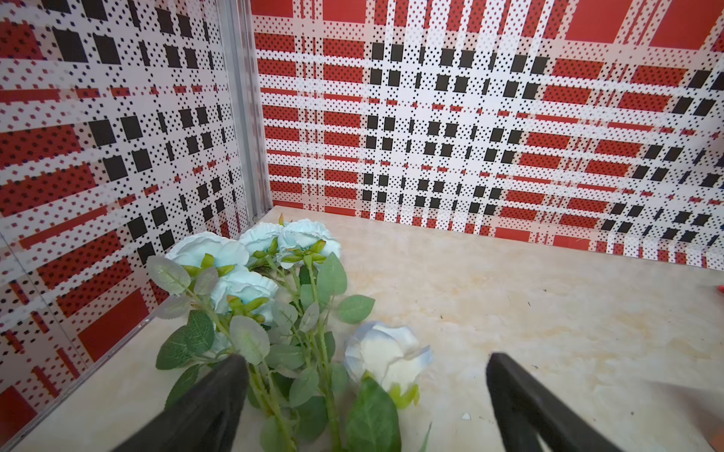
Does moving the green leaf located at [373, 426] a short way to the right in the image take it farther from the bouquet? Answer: yes
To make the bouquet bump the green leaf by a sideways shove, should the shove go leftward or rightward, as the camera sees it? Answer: rightward
